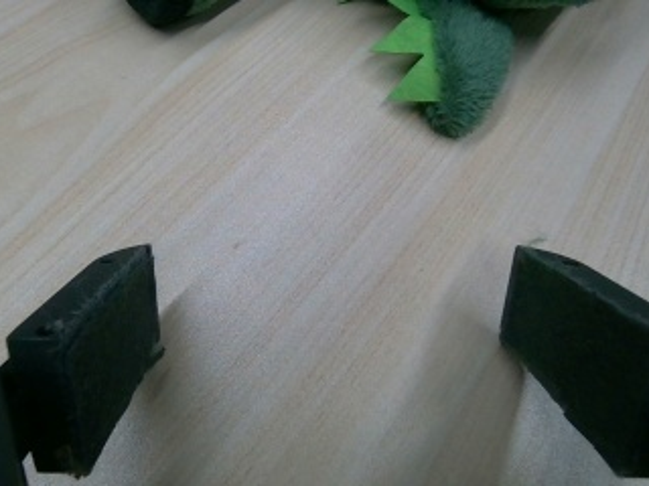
Estimate how far from the lens point x=611, y=140 is. 0.137 m
Between point x=33, y=381 and point x=136, y=187, how far is it? 0.076 m
How far off is point x=33, y=381 from whoever took this picture? 0.052 m
Find the distance between point x=226, y=408 and the camera. 0.093 m
